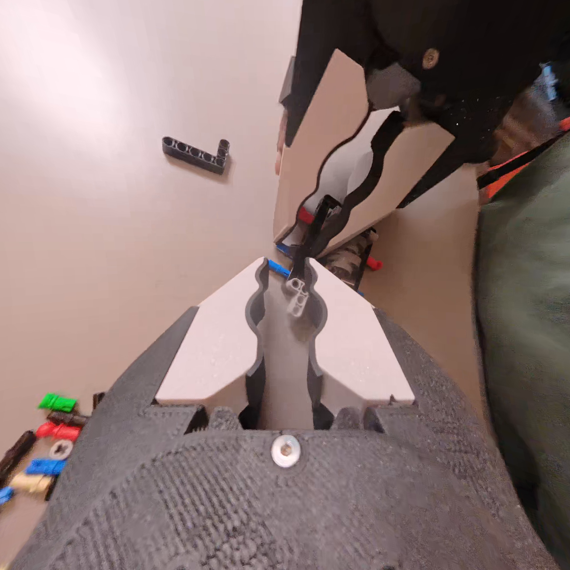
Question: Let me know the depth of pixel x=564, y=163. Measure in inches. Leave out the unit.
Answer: 9.0

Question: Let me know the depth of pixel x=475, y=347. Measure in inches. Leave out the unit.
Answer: 10.0

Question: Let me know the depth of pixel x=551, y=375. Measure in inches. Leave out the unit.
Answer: 7.3

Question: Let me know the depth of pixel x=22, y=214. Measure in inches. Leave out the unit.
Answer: 4.8

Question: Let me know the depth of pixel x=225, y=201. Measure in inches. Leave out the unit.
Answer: 6.7

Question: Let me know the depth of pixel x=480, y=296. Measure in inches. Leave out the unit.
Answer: 10.3

